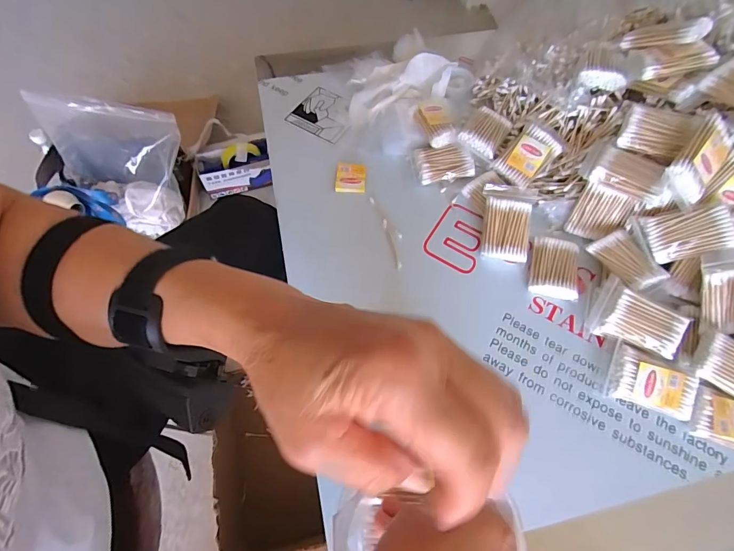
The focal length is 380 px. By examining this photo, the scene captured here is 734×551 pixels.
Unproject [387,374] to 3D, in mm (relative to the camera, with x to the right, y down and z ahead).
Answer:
(7, 33, 129)

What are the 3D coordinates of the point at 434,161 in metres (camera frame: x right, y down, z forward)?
(0.092, -0.155, 0.525)

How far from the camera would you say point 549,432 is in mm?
408

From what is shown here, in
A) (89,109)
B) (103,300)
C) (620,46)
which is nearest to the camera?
(103,300)

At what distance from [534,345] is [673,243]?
19.0 cm

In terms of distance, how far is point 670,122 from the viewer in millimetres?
425

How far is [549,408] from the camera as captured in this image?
0.414 m

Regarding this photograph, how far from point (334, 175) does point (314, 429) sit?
1.451 feet

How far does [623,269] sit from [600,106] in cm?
20.3

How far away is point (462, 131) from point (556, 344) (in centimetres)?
29.5

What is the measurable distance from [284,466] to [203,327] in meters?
0.696

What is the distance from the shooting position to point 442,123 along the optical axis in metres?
0.525

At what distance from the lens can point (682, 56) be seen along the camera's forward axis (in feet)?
1.402

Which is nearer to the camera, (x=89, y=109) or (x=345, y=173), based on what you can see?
(x=345, y=173)

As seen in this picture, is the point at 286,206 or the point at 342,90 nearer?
the point at 286,206

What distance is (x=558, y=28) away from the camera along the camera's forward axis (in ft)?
1.809

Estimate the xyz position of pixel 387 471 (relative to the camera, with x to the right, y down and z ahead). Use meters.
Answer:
(0.008, 0.076, 0.149)

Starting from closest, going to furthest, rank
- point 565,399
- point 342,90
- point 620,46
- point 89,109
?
point 565,399 < point 620,46 < point 342,90 < point 89,109

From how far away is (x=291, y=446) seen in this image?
0.472ft

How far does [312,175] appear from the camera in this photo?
542 millimetres

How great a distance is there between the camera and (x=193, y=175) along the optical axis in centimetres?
97.7

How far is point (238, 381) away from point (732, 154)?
33.72 inches

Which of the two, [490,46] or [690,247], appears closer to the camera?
[690,247]
